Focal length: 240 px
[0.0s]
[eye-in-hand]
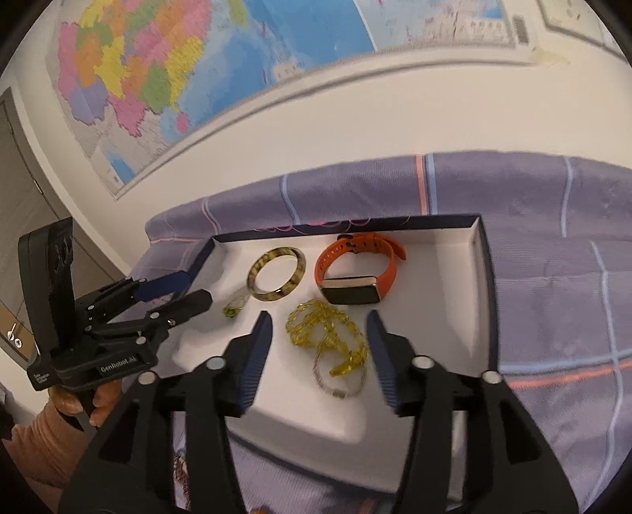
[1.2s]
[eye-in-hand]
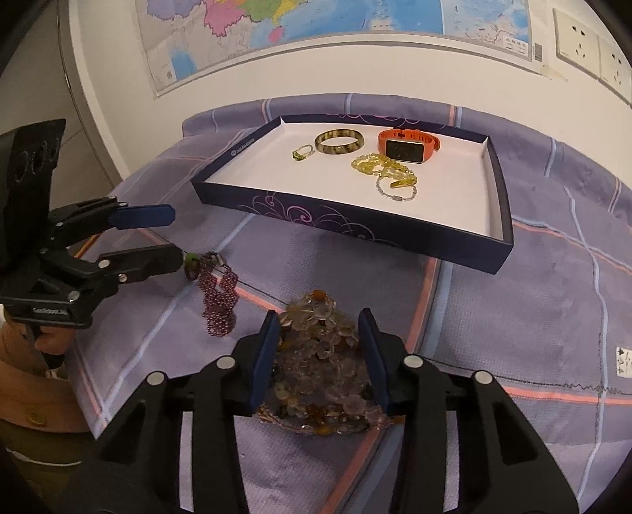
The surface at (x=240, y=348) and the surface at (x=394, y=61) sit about 0.400 metres from each other.
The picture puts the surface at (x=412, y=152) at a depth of 0.227 metres.
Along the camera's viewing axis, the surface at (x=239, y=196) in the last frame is 0.211 metres out.
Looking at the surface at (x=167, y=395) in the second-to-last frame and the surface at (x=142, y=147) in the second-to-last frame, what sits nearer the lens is the surface at (x=167, y=395) in the second-to-last frame.
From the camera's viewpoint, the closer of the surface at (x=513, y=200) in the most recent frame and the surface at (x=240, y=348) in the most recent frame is the surface at (x=240, y=348) in the most recent frame.
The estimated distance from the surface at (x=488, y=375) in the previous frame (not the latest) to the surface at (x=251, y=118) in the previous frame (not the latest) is 0.316 metres.
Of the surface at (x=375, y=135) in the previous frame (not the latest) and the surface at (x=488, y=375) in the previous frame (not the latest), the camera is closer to the surface at (x=488, y=375) in the previous frame (not the latest).
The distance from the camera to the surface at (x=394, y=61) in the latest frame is 0.266 metres.
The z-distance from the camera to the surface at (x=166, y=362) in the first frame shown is 0.215 metres.
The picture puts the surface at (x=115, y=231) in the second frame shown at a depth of 0.262 metres.
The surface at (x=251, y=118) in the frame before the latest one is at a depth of 0.254 metres.
